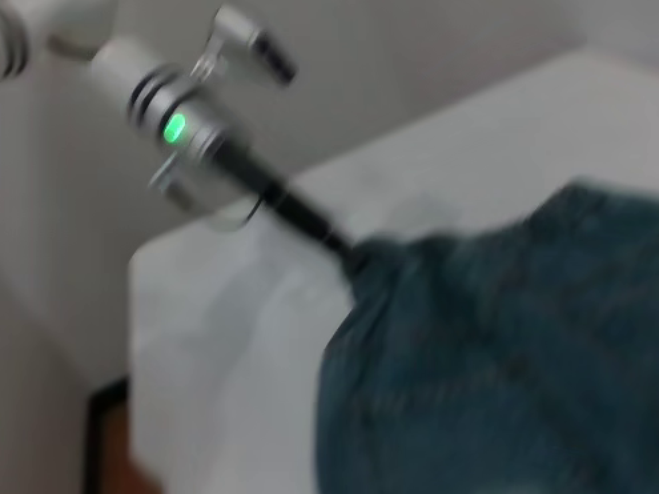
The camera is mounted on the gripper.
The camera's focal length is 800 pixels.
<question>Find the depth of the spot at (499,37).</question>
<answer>Roughly 106.9 centimeters</answer>
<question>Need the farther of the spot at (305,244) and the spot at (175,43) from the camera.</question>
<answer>The spot at (175,43)</answer>
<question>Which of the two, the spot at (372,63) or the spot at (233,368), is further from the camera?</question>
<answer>The spot at (372,63)</answer>
